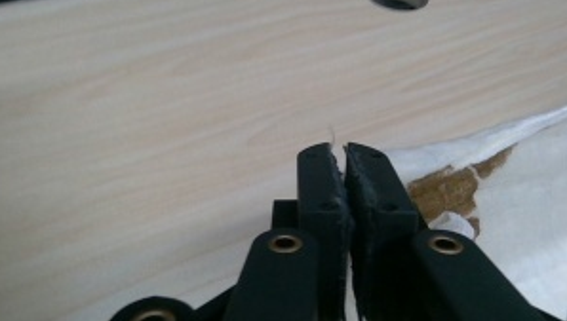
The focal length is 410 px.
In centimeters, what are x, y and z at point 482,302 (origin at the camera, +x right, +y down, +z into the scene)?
(2.6, 1.9, 5.3)

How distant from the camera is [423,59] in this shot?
0.264 m

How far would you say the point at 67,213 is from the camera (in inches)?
7.49

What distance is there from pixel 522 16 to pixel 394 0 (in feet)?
0.319

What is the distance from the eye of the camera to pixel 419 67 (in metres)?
0.260

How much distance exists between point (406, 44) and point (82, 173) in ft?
0.690

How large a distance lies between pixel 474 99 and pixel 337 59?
87 millimetres

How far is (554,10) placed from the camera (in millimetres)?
307

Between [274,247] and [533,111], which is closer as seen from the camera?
[274,247]

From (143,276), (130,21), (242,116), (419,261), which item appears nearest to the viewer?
(419,261)

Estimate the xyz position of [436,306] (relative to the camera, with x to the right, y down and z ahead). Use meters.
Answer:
(0.021, 0.020, 0.057)

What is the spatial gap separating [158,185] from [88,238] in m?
0.038

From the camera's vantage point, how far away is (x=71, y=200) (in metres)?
0.194

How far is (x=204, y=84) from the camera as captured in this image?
24.4cm

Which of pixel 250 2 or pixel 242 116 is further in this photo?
pixel 250 2

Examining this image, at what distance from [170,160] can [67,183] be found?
0.048m

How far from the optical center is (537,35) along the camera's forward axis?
0.939 ft

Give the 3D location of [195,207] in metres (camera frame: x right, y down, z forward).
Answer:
(-0.041, 0.022, 0.193)

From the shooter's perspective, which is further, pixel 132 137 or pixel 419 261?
pixel 132 137

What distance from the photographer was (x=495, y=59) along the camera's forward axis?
0.267 meters

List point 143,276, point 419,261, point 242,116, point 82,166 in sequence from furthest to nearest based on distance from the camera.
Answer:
point 242,116
point 82,166
point 143,276
point 419,261

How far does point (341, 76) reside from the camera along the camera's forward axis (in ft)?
0.826

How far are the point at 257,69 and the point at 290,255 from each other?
20.1 cm
